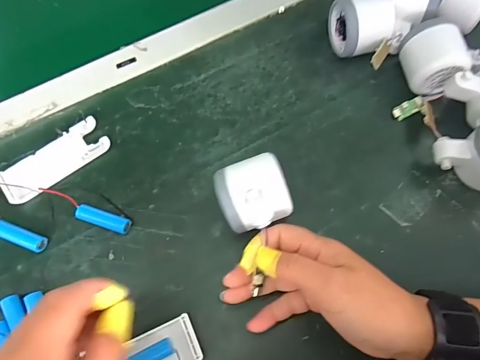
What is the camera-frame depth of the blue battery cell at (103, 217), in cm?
33.4
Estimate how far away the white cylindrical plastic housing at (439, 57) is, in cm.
36.9
